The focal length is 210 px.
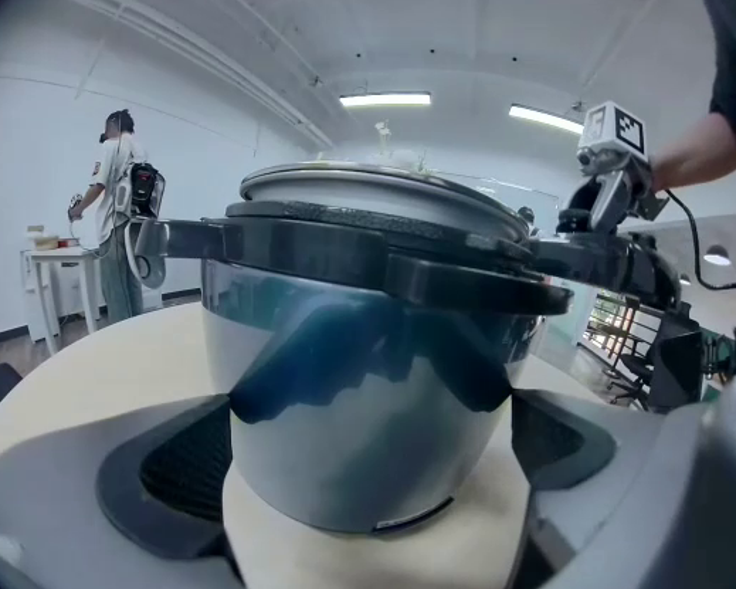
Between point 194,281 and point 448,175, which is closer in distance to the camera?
point 194,281

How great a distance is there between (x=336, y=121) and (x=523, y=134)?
11.742 feet

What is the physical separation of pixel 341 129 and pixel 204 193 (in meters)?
2.938

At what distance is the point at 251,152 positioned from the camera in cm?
272.7

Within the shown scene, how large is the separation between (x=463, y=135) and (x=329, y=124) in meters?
2.634

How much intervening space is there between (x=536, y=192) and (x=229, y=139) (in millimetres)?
4824

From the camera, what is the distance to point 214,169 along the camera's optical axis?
229.2cm

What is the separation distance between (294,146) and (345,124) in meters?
1.153

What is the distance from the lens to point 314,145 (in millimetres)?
3955

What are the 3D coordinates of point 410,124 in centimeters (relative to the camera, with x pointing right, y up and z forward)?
(73.9, 316.6, 330.3)

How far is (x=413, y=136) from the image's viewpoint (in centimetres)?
335.6

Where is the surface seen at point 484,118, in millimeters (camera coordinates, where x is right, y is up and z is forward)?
(1997, 3143, 2832)

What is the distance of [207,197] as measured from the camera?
2334mm

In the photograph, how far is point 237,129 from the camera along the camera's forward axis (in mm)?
2358

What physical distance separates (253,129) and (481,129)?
3.757 m

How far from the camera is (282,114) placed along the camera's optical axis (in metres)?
2.586

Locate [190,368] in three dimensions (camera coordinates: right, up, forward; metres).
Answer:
(-0.269, -0.110, 0.265)

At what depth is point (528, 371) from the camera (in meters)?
0.402

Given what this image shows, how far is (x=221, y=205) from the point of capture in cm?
256.4
